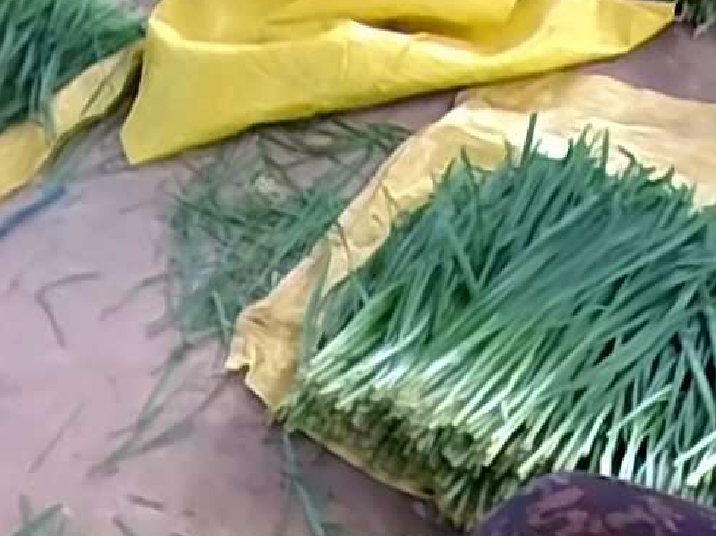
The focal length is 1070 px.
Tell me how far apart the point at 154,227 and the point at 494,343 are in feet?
1.657

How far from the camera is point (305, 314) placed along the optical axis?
1.040 meters

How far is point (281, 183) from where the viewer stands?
1193 millimetres

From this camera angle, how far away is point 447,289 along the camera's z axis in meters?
0.882

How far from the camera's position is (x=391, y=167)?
3.820 ft

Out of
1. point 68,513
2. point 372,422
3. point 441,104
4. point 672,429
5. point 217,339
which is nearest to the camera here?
point 672,429

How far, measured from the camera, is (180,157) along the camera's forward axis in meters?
1.273

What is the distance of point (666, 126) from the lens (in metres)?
1.176

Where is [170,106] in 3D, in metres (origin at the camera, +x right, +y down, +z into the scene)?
(-0.215, -0.186, 1.245)

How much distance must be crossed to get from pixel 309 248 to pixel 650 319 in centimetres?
39.8

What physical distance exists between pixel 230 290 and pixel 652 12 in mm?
625

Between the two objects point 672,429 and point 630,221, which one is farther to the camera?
point 630,221

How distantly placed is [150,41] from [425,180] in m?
0.427

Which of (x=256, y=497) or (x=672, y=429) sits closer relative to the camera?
(x=672, y=429)

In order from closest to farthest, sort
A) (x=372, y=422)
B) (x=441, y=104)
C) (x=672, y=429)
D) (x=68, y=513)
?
(x=672, y=429), (x=372, y=422), (x=68, y=513), (x=441, y=104)

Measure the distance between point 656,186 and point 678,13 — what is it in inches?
17.91

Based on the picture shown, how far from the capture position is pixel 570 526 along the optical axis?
0.405m

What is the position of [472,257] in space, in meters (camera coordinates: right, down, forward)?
(0.097, -0.009, 0.908)

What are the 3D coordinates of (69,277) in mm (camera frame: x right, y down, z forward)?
(-304, 9, 1163)

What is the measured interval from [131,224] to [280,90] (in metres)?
0.224

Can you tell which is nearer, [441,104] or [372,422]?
[372,422]

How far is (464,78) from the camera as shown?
1.249 metres

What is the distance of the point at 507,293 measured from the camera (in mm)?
839
